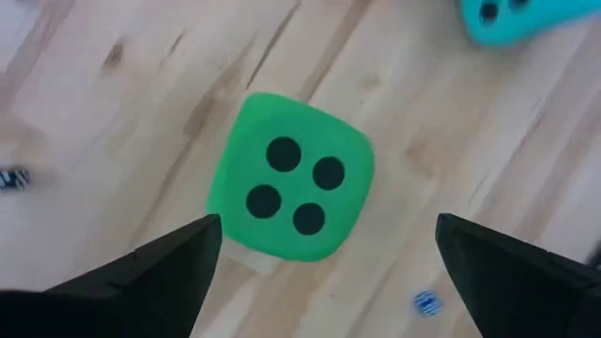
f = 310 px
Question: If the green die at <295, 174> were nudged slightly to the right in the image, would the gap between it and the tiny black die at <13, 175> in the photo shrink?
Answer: no

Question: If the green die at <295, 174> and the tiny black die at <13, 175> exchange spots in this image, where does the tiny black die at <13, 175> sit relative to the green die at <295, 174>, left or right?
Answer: right

